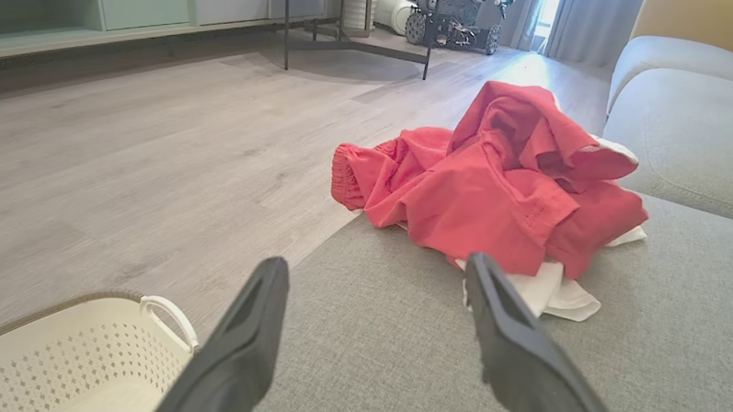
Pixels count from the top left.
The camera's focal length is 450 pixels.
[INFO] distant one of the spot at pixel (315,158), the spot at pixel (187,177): the spot at pixel (315,158)
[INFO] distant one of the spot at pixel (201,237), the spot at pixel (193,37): the spot at pixel (193,37)
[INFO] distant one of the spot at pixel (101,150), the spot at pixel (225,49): the spot at pixel (225,49)
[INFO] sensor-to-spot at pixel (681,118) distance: 2.8 feet
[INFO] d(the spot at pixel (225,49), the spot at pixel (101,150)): 4.5 feet
